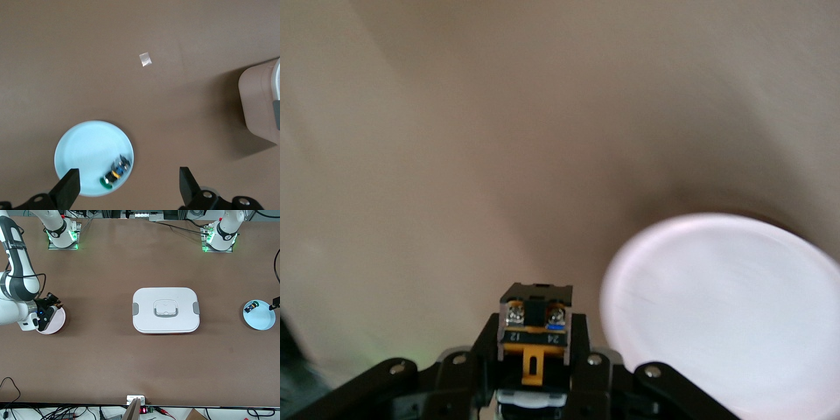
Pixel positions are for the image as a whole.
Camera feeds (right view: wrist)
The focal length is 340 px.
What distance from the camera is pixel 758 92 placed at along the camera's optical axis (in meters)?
0.230

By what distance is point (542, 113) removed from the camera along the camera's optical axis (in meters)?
0.306

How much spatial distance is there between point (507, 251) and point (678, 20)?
25.7 centimetres

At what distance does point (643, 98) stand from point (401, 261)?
36.4 cm

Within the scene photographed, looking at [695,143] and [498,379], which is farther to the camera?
[695,143]

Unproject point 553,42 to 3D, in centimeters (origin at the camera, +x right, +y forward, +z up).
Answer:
(-0.8, 28.7, 14.4)

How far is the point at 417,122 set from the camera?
1.233 ft

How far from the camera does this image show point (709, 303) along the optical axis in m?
0.273

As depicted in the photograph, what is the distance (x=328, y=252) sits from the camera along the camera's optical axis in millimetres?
521

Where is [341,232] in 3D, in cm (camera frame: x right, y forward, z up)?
(-32.3, 49.2, -3.1)

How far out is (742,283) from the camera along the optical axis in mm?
259

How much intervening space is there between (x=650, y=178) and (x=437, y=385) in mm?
220

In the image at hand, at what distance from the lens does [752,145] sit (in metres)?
0.238

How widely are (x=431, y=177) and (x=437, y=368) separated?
0.302 metres

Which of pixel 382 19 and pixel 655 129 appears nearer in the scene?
pixel 655 129

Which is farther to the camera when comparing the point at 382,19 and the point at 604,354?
the point at 382,19

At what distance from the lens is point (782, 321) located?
0.827 feet
